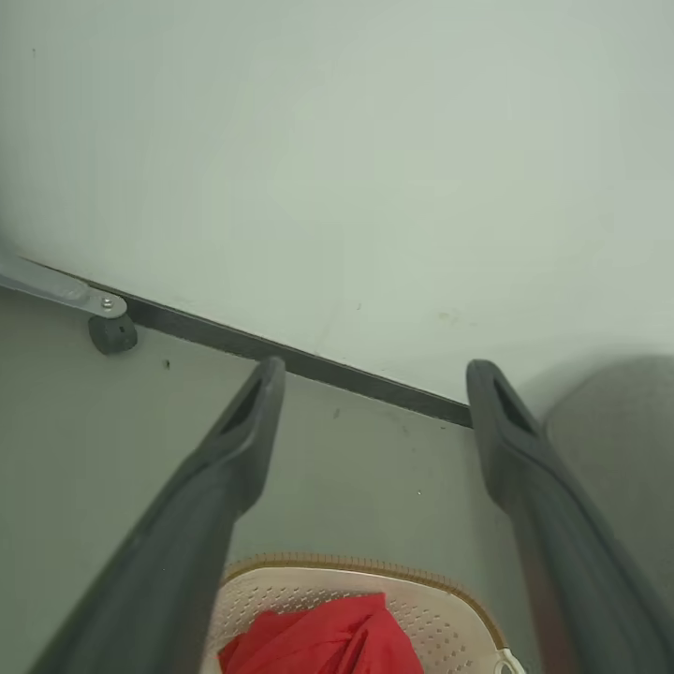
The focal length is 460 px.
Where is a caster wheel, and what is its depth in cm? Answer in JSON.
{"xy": [114, 333], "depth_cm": 60.4}
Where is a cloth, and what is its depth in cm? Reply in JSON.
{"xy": [343, 637], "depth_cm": 39.4}
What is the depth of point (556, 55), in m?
0.46
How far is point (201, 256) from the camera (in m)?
0.61
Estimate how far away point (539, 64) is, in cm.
46.2
